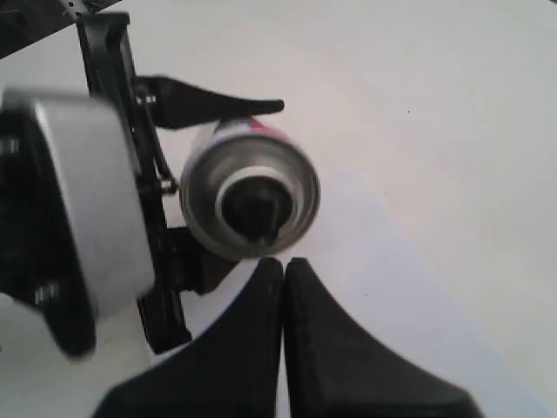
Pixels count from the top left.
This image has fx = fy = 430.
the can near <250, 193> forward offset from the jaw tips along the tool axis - 74 mm.
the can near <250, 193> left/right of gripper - Left.
